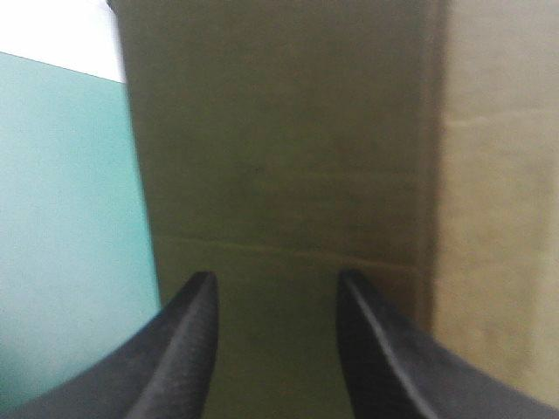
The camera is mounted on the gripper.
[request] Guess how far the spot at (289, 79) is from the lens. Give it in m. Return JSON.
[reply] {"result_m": 0.119}
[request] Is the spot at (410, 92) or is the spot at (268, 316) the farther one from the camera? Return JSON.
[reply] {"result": "spot at (268, 316)"}
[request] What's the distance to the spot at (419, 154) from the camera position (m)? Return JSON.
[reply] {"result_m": 0.105}
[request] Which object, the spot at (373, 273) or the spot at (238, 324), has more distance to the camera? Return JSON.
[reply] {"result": "spot at (238, 324)"}
